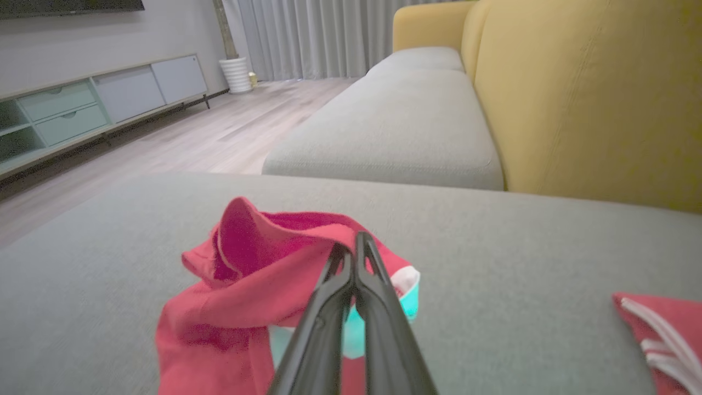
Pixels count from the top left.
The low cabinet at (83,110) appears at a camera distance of 170.3 cm.
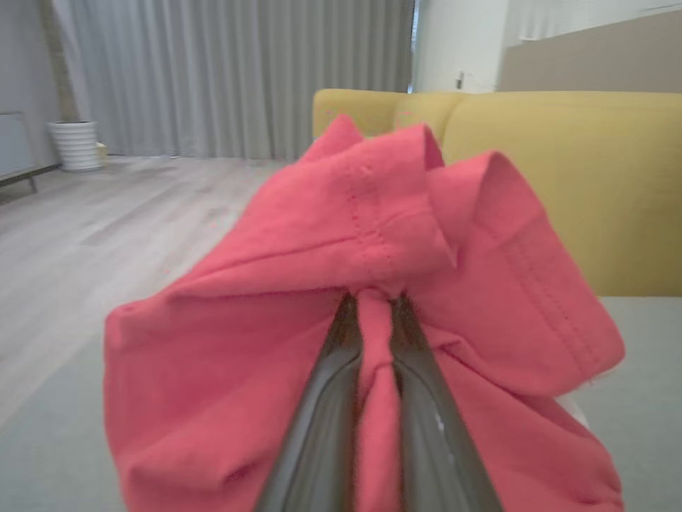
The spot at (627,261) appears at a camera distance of 59.4 cm.
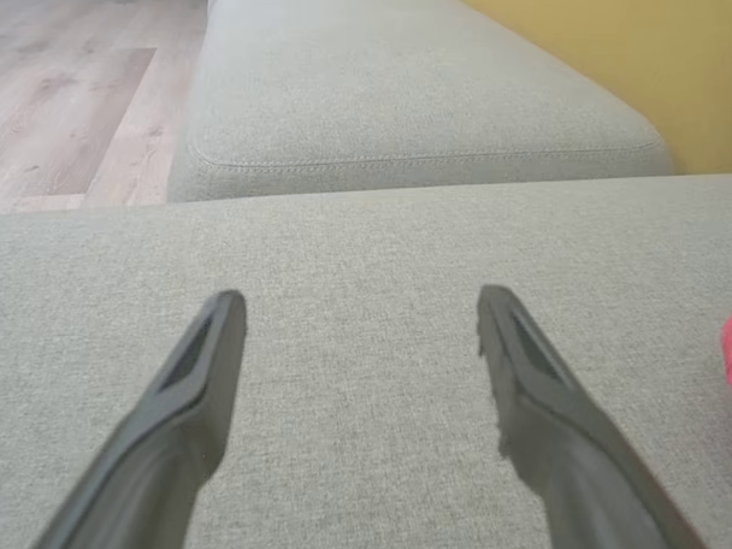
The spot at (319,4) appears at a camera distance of 103.6 cm.
